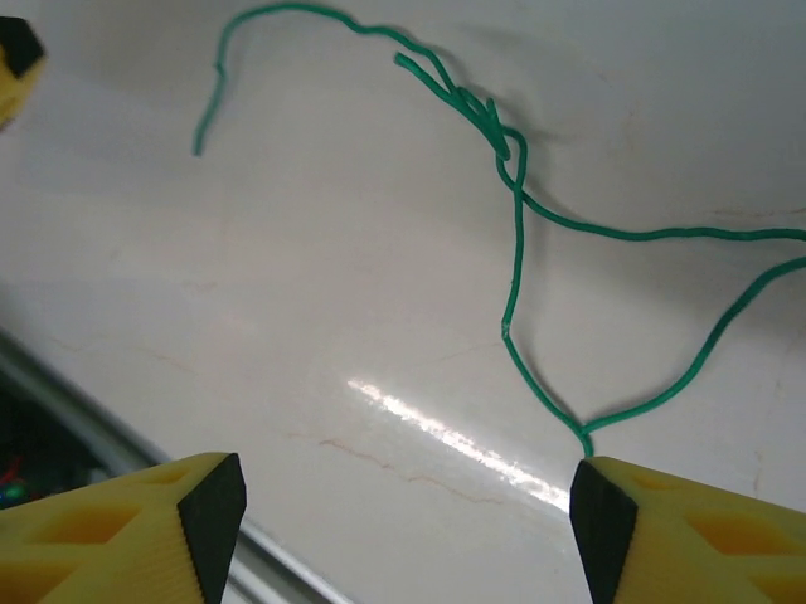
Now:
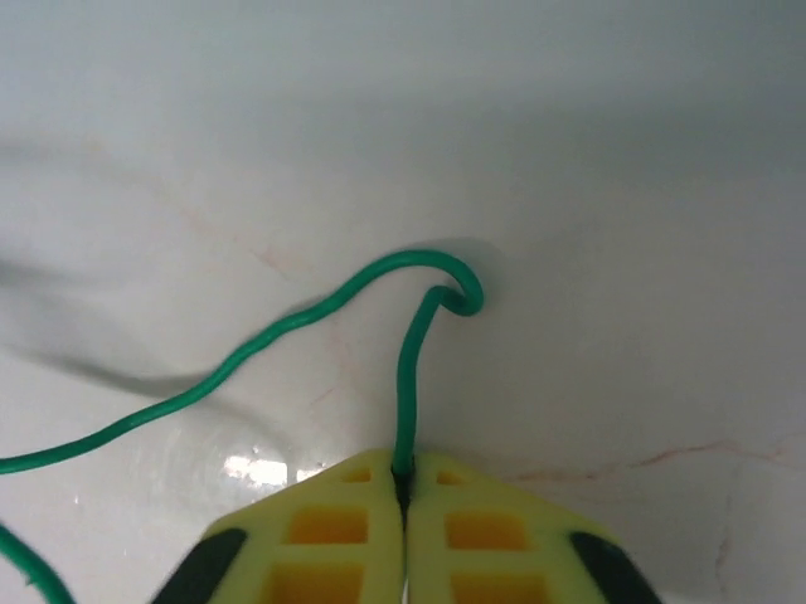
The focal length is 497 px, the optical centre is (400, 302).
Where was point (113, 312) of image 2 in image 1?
[504, 89]
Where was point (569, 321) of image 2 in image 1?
[778, 121]
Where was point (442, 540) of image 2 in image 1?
on the gripper
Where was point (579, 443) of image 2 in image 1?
[762, 192]
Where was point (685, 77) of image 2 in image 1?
out of view
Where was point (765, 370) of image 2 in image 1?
out of view
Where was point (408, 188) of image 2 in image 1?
[703, 38]
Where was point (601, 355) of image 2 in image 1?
[792, 142]
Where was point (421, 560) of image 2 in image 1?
on the gripper
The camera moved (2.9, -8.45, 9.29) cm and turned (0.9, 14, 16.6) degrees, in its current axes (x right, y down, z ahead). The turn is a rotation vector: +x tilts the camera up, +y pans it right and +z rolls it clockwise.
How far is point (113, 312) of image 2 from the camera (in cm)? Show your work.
In image 1: (504, 89)
Lens distortion: small
With the camera's turn undone = (504, 89) rotated by (-0.9, -14, -16.6) degrees = (320, 96)
Shift in y = 96 - 312 = -216 px
Pixels from centre = 96 - 302 = -206 px
Depth = (focal length × move down - pixels from centre × move ahead) / shift = (497 × (-8.45) - (-206) × 9.29) / (-216) = (-4199.65 - (-1913.74)) / (-216) = -2285.91 / (-216) = 10.6 cm
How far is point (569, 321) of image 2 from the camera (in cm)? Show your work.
In image 1: (778, 121)
Lens distortion: small
With the camera's turn undone = (778, 121) rotated by (-0.9, -14, -16.6) degrees = (559, 80)
Shift in y = 80 - 321 = -241 px
Pixels from centre = 80 - 302 = -222 px
Depth = (focal length × move down - pixels from centre × move ahead) / shift = (497 × (-8.45) - (-222) × 9.29) / (-241) = (-4199.65 - (-2062.38)) / (-241) = -2137.27 / (-241) = 8.9 cm
